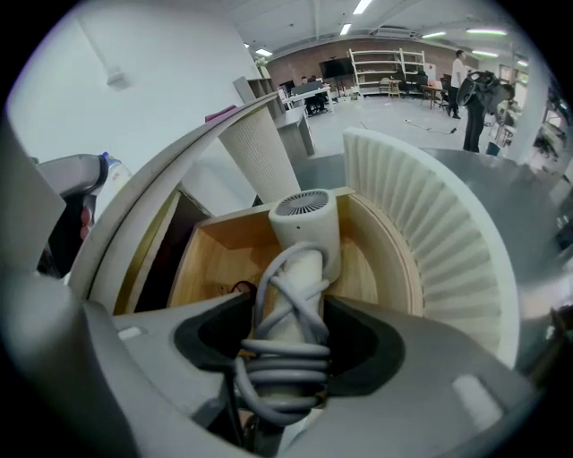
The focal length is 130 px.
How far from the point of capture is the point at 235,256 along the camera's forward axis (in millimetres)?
273

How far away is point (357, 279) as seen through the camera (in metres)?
0.18

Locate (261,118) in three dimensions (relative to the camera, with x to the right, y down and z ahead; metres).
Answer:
(-0.105, -0.443, 0.459)

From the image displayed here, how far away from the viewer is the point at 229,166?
957mm

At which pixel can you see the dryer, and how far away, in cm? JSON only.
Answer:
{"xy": [304, 218], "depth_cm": 10.2}

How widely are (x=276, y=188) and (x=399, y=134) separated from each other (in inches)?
99.00

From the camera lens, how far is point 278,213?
0.11 m

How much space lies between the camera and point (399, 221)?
10.4 centimetres

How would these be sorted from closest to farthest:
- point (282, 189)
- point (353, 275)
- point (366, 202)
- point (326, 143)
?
point (366, 202) → point (353, 275) → point (282, 189) → point (326, 143)

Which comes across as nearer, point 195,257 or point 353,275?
point 353,275

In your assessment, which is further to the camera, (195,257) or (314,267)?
(195,257)

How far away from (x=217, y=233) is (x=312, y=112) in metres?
4.78

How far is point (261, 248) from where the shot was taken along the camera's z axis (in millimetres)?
261

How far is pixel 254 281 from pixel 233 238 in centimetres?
9.1

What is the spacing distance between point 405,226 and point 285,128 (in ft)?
4.89

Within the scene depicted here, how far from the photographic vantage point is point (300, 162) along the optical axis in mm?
1546

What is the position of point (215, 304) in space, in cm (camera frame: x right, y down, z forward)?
(-4.0, 4.3, 6.4)

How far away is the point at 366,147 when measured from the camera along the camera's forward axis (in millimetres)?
100

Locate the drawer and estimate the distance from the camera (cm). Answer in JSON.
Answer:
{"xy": [209, 260], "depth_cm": 25.0}
